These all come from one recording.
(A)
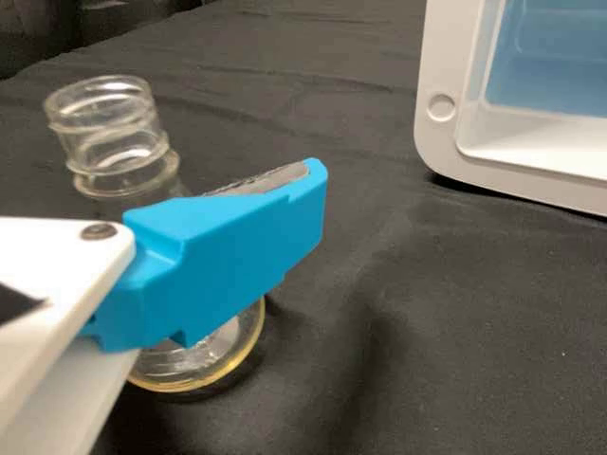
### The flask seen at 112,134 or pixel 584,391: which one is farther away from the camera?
pixel 584,391

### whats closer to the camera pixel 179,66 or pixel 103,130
pixel 103,130

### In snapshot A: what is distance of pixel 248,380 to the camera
around 8.0 inches

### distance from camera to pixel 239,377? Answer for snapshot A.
around 8.1 inches

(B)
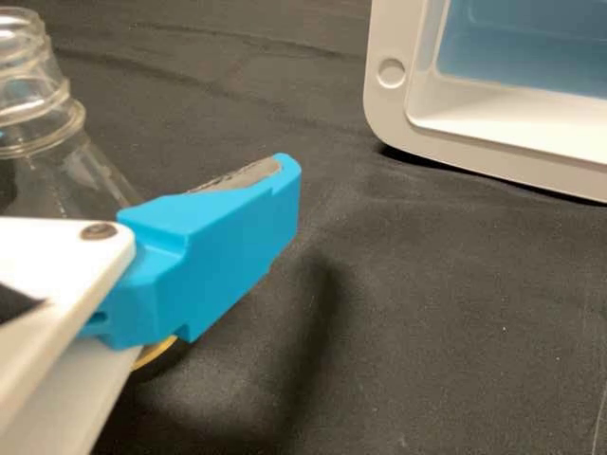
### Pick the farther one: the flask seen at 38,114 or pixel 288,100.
pixel 288,100

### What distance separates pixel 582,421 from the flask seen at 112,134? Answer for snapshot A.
around 8.6 inches

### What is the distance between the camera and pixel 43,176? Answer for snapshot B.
around 5.2 inches

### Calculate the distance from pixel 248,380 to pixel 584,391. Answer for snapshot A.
around 6.0 inches

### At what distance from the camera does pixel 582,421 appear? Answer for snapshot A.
around 6.9 inches

